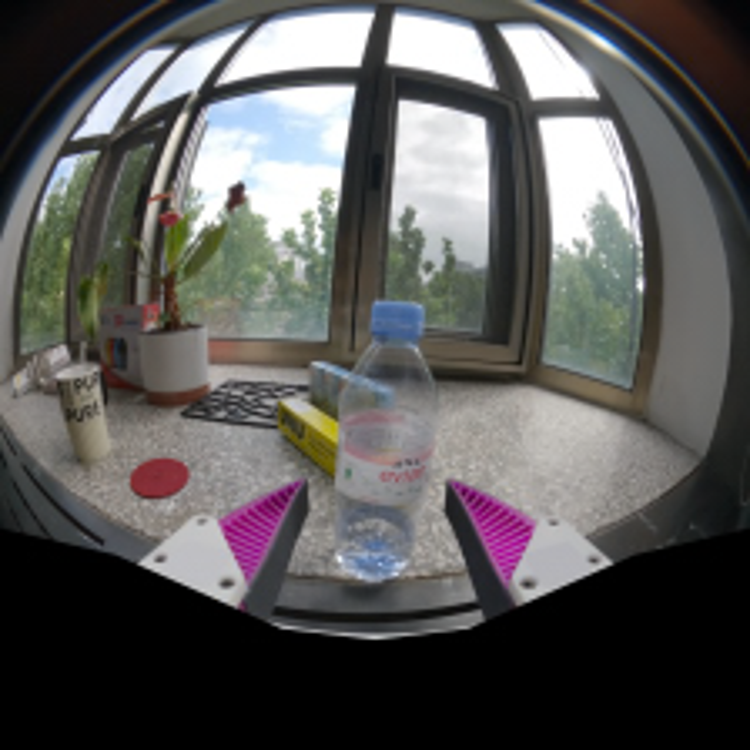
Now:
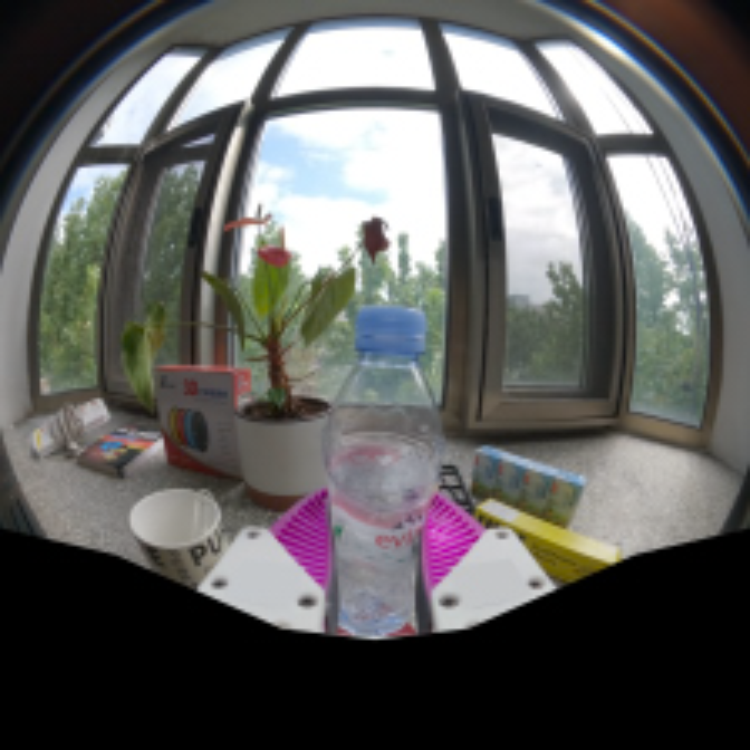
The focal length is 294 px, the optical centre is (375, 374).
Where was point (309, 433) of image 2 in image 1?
[178, 342]
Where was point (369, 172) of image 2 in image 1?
[281, 142]
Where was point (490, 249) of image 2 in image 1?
[369, 199]
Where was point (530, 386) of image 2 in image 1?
hidden
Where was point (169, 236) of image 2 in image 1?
[123, 208]
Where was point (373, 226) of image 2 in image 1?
[236, 188]
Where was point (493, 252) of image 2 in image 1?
[372, 202]
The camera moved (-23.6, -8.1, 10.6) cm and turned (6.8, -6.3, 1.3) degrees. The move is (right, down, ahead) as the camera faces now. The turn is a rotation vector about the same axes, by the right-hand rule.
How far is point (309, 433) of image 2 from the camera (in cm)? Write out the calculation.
Same point in image 1: (178, 342)
Lens distortion: too large to triangulate
Depth by eye ~ 41.3 cm
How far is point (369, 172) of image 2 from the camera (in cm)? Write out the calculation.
Same point in image 1: (281, 142)
Lens distortion: too large to triangulate
Depth by eye ~ 73.2 cm
